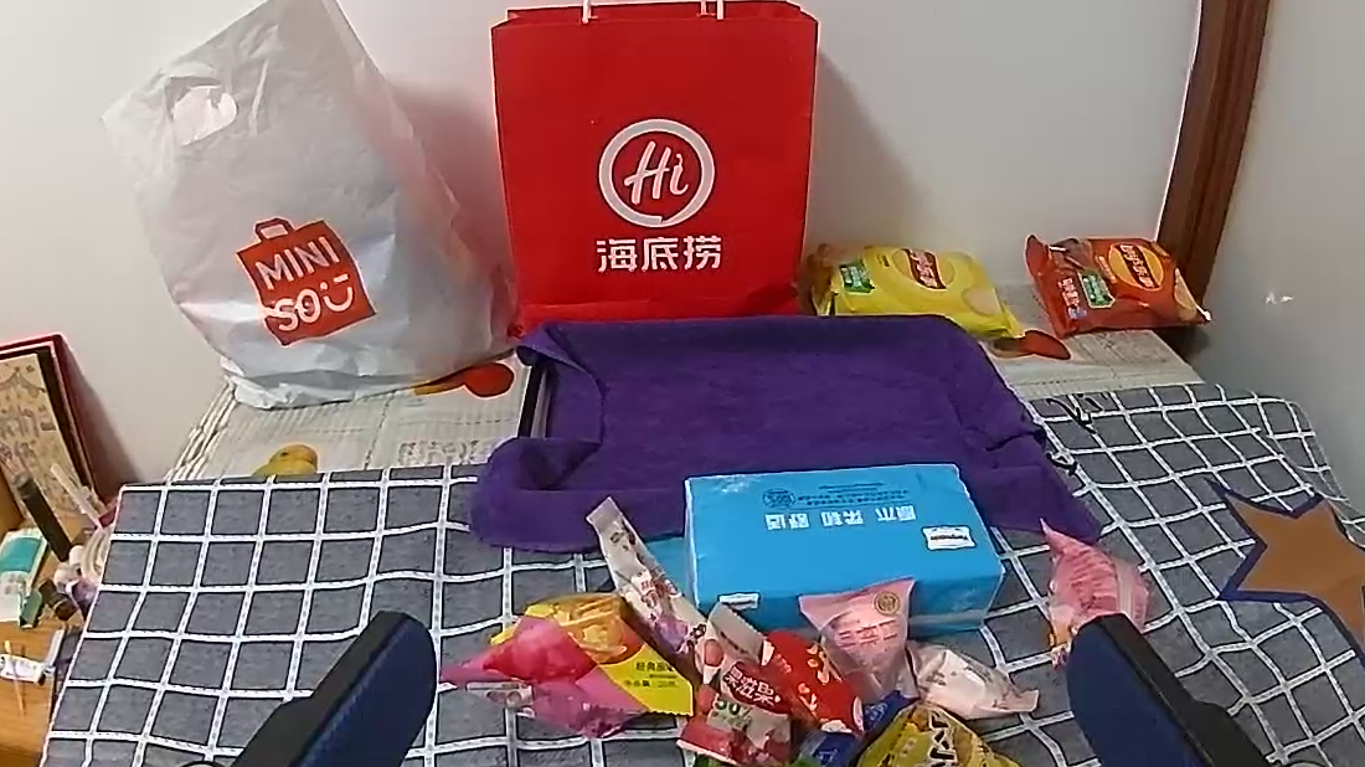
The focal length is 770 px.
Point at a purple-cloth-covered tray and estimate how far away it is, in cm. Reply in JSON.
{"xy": [768, 397], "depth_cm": 56.6}
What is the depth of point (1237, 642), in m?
0.37
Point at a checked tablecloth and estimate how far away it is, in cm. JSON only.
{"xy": [297, 596], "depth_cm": 38.1}
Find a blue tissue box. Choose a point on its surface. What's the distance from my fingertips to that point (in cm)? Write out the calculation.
Where the fingertips would meet: at (750, 600), depth ≈ 13.1 cm
Blue tissue box: at (836, 546), depth ≈ 36.8 cm
Forward = object depth - fingertip depth = 36.8 - 13.1 = 23.7 cm
Right of the fingertips ≈ 4.2 cm
Down from the fingertips ≈ 3.6 cm
Distance = sqrt(forward^2 + right^2 + down^2) = sqrt(23.7^2 + 4.2^2 + 3.6^2) = 24.3 cm
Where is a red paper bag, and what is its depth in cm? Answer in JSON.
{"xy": [657, 161], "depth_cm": 53.1}
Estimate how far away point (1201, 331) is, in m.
0.77
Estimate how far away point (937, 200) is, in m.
0.71
